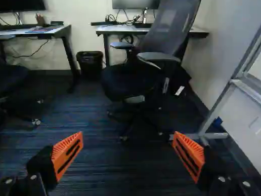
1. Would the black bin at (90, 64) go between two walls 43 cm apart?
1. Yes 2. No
1
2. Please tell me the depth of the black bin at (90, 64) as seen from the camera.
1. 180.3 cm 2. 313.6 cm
1
